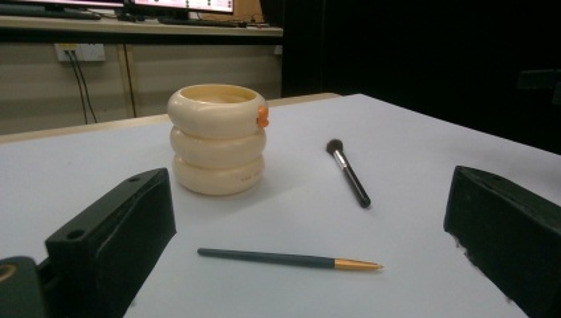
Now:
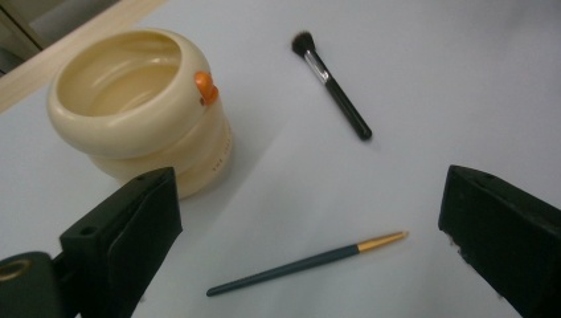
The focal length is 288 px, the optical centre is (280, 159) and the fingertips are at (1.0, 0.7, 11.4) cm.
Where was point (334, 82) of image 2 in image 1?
[350, 169]
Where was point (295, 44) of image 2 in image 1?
[329, 145]
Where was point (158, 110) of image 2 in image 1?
[230, 110]
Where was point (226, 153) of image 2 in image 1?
[256, 176]
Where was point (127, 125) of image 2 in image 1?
[208, 112]
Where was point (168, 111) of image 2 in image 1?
[236, 113]
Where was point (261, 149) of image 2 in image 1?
[280, 189]
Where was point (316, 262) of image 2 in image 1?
[295, 260]
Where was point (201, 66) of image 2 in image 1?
[264, 105]
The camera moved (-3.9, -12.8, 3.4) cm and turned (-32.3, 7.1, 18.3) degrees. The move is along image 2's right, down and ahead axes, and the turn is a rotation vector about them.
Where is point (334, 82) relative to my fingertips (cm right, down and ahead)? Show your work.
Match in image 1: (350, 169)
Lens distortion: small
With the camera's turn undone = (350, 169) rotated by (32.3, -7.1, -18.3) degrees = (292, -27)
Disparity in y = -27 − 82 = -109 px
Pixels from centre = -27 − 159 = -186 px
Depth = (focal length × move down − pixels from centre × move ahead) / disparity = (288 × (-12.8) − (-186) × 3.4) / (-109) = (-3686.4 − (-632.4)) / (-109) = -3054 / (-109) = 28.0 cm
Right of the camera = (x − centre x) × depth / focal length = (334 − 280) × 28.0 / 288 = 5.2 cm
Down from the camera = (y − centre y) × depth / focal length = (82 − 159) × 28.0 / 288 = -7.5 cm
From the fingertips = (right, down, depth) − fingertips = (5.2, -7.5, 28.0) − (1.0, 0.7, 11.4) = (4.2, -8.2, 16.6) cm
Between the fingers? no
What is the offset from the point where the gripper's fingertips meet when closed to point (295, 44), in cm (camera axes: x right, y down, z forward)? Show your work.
Match in image 1: (329, 145)
Lens distortion: small
With the camera's turn undone = (329, 145) rotated by (32.3, -7.1, -18.3) degrees = (261, -52)
Disparity in y = -52 − 44 = -96 px
Pixels from centre = -52 − 159 = -211 px
Depth = (focal length × move down − pixels from centre × move ahead) / disparity = (288 × (-12.8) − (-211) × 3.4) / (-96) = (-3686.4 − (-717.4)) / (-96) = -2969 / (-96) = 30.9 cm
Right of the camera = (x − centre x) × depth / focal length = (295 − 280) × 30.9 / 288 = 1.6 cm
Down from the camera = (y − centre y) × depth / focal length = (44 − 159) × 30.9 / 288 = -12.3 cm
From the fingertips = (right, down, depth) − fingertips = (1.6, -12.3, 30.9) − (1.0, 0.7, 11.4) = (0.6, -13.0, 19.5) cm
Between the fingers? no
